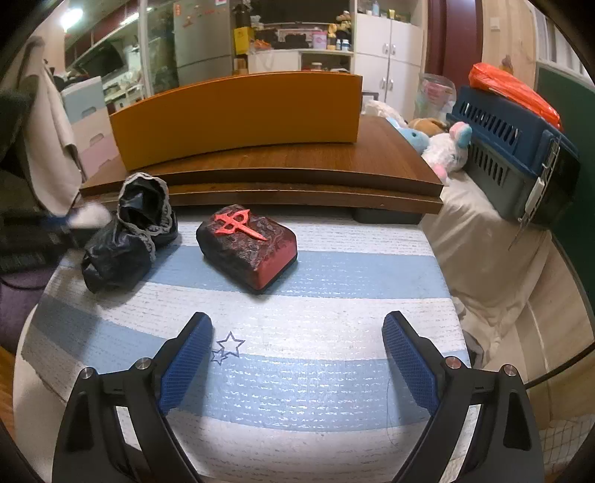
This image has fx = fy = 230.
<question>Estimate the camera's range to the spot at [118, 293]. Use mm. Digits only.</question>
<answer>128</answer>
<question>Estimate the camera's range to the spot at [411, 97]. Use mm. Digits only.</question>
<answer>1428</answer>
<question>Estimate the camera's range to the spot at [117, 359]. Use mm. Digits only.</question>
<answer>95</answer>
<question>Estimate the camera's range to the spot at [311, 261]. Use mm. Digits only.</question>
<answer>148</answer>
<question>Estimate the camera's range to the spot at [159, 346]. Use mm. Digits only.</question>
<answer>106</answer>
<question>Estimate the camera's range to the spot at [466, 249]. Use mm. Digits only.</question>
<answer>468</answer>
